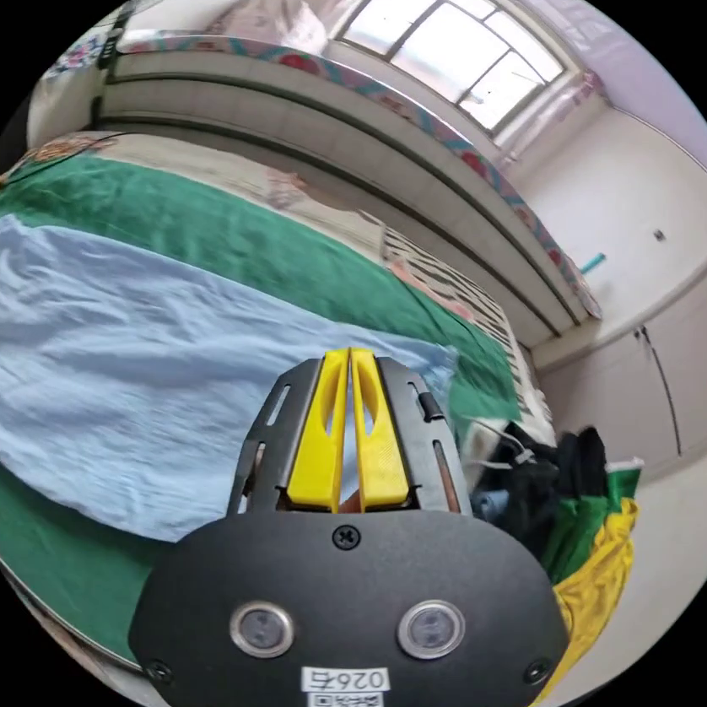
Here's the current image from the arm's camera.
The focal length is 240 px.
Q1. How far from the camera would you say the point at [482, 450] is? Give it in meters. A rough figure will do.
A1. Approximately 0.55 m.

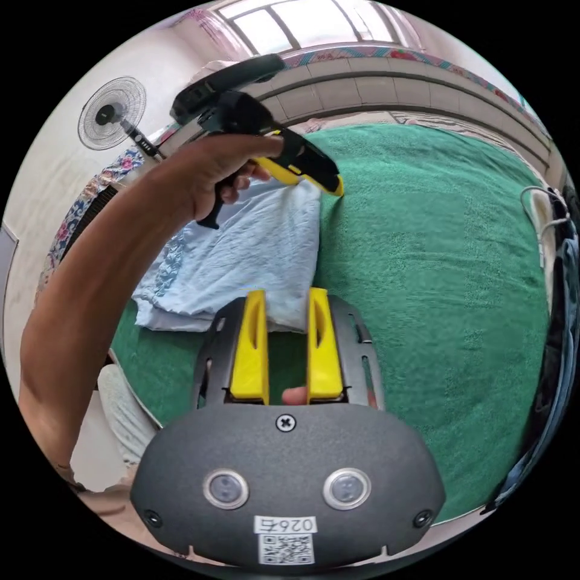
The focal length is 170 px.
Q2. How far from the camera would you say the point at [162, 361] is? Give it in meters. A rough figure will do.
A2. Approximately 0.41 m.

